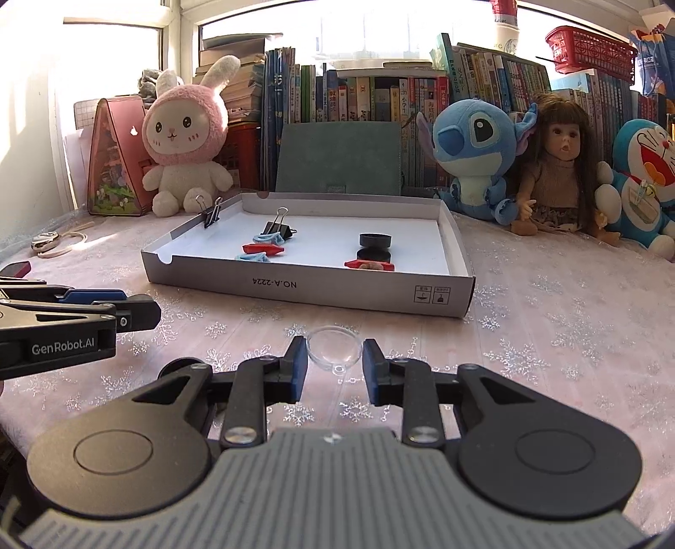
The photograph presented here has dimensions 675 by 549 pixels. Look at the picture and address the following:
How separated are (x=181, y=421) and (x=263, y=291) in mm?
199

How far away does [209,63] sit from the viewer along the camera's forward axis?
0.545 metres

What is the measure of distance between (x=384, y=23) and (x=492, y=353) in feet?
2.847

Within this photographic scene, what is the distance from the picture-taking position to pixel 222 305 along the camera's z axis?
0.252m

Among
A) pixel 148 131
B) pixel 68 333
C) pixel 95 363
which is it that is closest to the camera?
pixel 68 333

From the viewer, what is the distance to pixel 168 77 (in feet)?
1.540

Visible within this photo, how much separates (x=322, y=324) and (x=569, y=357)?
0.627ft

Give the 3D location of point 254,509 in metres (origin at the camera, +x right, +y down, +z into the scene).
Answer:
(-0.012, 0.037, 0.037)

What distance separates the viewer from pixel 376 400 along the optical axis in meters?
0.098

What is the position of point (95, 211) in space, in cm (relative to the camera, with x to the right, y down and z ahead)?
(-52.7, -12.7, 54.0)

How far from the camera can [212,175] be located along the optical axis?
52.3 cm

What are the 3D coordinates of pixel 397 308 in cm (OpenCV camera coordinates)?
(4.8, 3.0, 23.5)

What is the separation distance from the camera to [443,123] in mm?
413

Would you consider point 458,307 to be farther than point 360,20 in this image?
No

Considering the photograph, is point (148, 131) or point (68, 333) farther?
point (148, 131)

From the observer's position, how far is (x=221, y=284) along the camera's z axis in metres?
0.260

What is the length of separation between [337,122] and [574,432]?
56.7 centimetres

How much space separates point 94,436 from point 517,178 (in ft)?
1.808

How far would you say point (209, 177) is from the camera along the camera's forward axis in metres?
0.521

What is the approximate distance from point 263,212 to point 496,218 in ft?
1.150

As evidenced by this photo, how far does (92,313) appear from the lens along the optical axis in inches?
4.63

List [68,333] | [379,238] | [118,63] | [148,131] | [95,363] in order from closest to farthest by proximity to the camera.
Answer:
[68,333]
[95,363]
[379,238]
[148,131]
[118,63]

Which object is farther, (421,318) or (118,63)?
(118,63)
